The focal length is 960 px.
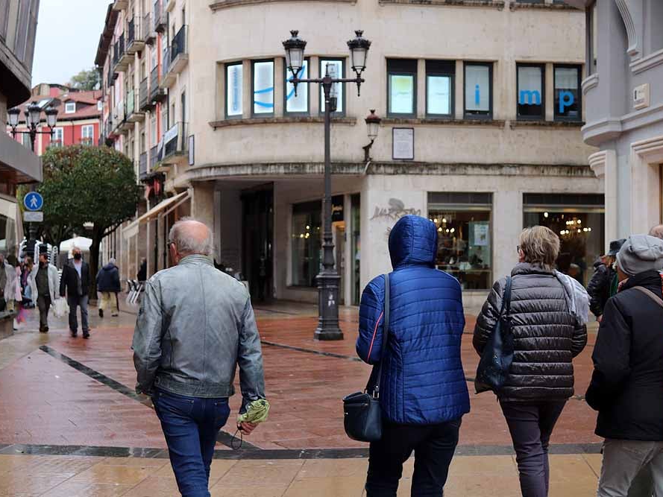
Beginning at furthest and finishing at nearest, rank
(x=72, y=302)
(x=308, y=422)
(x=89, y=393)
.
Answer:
(x=72, y=302) > (x=89, y=393) > (x=308, y=422)

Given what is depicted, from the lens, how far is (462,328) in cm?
484

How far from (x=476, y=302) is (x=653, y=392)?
22436 millimetres

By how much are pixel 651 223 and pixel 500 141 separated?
11098 millimetres

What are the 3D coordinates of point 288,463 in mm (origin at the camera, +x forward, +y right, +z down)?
(7335, -330, 1637)

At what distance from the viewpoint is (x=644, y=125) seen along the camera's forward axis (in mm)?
16079

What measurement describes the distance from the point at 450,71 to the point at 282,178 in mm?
5600

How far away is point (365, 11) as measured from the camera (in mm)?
26774

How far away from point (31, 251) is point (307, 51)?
11586mm

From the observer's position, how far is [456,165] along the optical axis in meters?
26.7

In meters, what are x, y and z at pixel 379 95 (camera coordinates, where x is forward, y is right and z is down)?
(26.52, 1.34, -4.22)

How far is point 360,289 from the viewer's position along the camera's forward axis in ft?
90.0

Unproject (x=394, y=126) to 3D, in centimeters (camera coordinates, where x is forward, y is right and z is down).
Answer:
(2653, 173, -337)

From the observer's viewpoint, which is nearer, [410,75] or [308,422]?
[308,422]

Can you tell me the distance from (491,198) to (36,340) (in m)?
13.5

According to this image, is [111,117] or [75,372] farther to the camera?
[111,117]

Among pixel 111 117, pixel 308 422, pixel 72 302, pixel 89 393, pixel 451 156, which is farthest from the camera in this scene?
pixel 111 117

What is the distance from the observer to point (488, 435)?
27.5 feet

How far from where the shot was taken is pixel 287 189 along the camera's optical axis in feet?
104

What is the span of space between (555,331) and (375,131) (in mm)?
15746

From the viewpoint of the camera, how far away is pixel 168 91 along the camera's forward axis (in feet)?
118

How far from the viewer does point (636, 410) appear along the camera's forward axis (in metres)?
4.58

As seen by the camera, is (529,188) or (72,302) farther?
(529,188)
